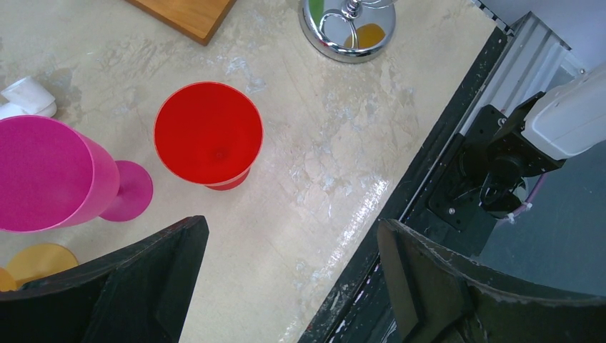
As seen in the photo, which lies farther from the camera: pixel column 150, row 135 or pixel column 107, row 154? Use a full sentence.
Between pixel column 150, row 135 and pixel column 107, row 154, the object deeper in the scene is pixel column 150, row 135.
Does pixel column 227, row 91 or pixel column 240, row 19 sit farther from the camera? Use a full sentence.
Between pixel column 240, row 19 and pixel column 227, row 91, the one that lies farther from the camera is pixel column 240, row 19.
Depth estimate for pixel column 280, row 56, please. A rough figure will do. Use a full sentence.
The range from the camera to pixel column 280, row 56 is 436 millimetres.
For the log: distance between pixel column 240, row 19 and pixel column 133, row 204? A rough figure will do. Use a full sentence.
A straight line from pixel column 240, row 19 to pixel column 133, row 204 would be 287 millimetres long.
